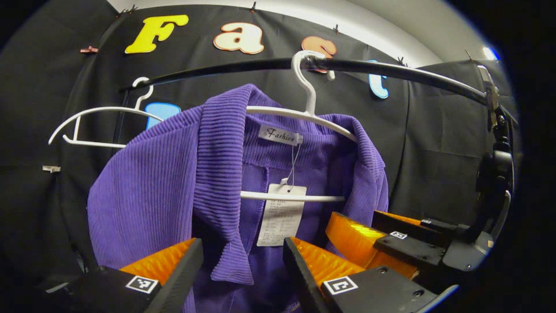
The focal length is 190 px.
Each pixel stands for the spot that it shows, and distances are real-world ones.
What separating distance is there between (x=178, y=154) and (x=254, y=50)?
0.785 metres

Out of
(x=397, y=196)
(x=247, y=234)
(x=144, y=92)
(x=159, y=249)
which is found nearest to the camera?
(x=159, y=249)

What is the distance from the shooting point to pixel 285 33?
0.749 meters

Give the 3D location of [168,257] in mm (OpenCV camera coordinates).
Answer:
(-67, 77, 87)

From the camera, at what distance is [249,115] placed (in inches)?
6.95

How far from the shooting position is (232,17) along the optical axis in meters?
0.682

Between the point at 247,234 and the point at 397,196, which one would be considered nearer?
the point at 247,234

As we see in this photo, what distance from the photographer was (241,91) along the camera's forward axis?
0.515ft

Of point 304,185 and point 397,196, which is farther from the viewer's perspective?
point 397,196

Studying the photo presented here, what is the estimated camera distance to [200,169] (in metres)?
0.141

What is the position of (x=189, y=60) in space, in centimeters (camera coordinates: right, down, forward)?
(-36.8, -48.5, 63.7)

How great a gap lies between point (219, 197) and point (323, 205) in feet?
0.455

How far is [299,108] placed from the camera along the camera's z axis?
29.64 inches

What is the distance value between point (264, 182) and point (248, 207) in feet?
0.119

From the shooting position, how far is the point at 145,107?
60.3cm

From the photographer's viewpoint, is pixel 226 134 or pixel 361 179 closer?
pixel 226 134

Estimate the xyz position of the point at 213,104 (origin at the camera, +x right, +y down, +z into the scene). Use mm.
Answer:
(-55, -52, 148)

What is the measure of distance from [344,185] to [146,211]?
0.732 feet

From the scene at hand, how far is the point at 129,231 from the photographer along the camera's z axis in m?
0.114

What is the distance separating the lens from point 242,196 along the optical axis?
173 millimetres

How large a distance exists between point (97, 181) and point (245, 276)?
7.08 inches

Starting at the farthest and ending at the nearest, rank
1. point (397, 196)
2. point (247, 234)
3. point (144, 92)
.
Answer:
point (397, 196), point (144, 92), point (247, 234)
